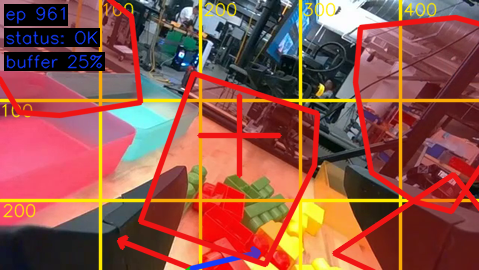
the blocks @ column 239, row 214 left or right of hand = Left.
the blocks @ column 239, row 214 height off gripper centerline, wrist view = Down: 0.164 m.
